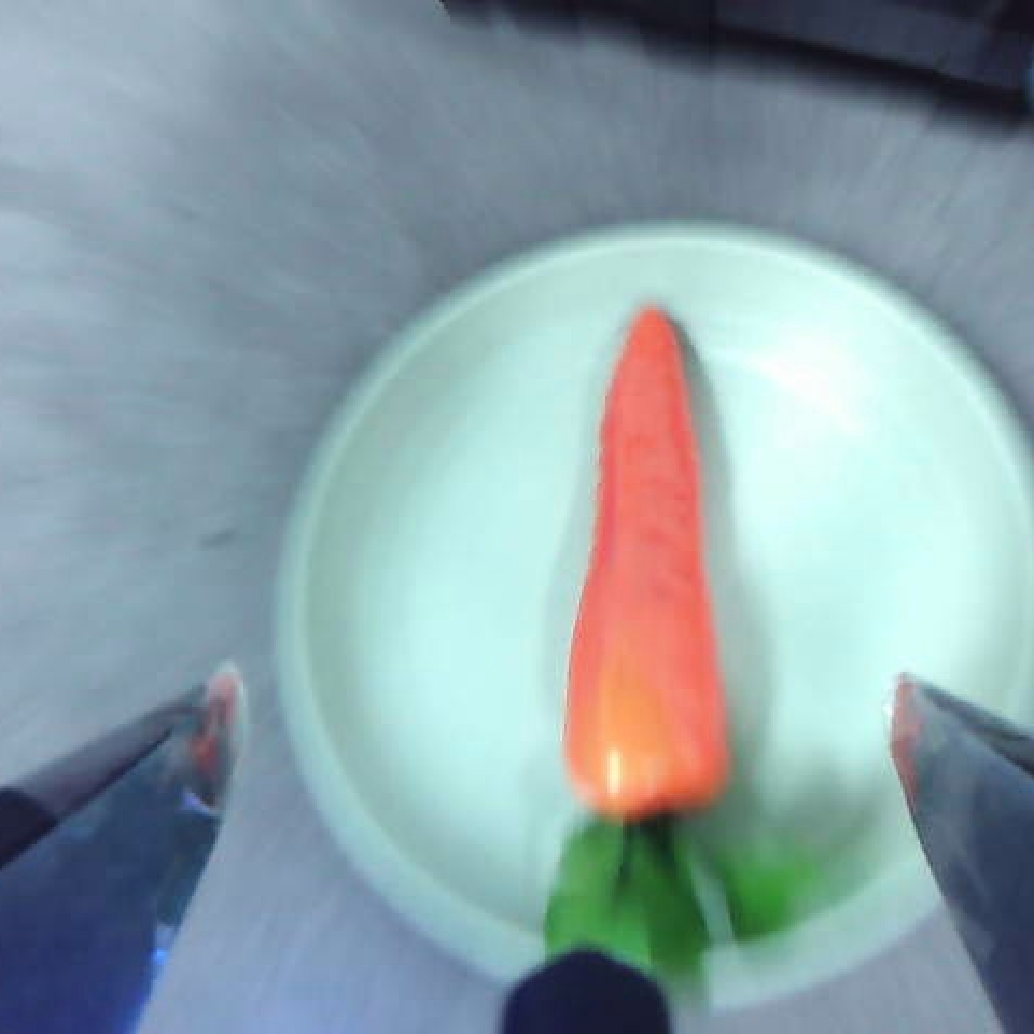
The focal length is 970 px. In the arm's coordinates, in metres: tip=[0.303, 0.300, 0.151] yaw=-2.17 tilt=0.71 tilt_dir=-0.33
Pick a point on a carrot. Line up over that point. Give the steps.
Carrot: pixel (647, 752)
Going straight down, the gripper lands at: (661, 754)
Offset right in the image ≈ -0.004 m
Offset up in the image ≈ 0.000 m
Image right, in the arm's axes = (cos(yaw), sin(yaw)) = (cos(-2.17), sin(-2.17)) = (-0.564, -0.826)
Image up, in the arm's axes = (-sin(yaw), cos(yaw)) = (0.826, -0.564)
Move = offset right × image right + offset up × image up = -0.004 × (-0.564, -0.826) + 0.000 × (0.826, -0.564) = (0.002, 0.003) m
New position = tip + move = (0.303, 0.300) + (0.002, 0.003) = (0.305, 0.303) m
Length of the move = √(0.002² + 0.003²) = 0.004 m
Lined up before the move (within 0.02 m)? 0.004 < 0.02, so yes
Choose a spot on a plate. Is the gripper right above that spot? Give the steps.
Plate: pixel (882, 528)
Going straight down, the gripper lands at: (661, 754)
Offset right in the image ≈ 0.056 m
Offset up in the image ≈ 0.059 m
Image right, in the arm's axes = (cos(yaw), sin(yaw)) = (cos(-2.17), sin(-2.17)) = (-0.564, -0.826)
Image up, in the arm's axes = (-sin(yaw), cos(yaw)) = (0.826, -0.564)
Move = offset right × image right + offset up × image up = 0.056 × (-0.564, -0.826) + 0.059 × (0.826, -0.564) = (0.017, -0.080) m
New position = tip + move = (0.303, 0.300) + (0.017, -0.080) = (0.320, 0.220) m
Length of the move = √(0.017² + (-0.080)²) = 0.082 m
Lined up (within 0.02 m)? 0.082 ≥ 0.02, so no
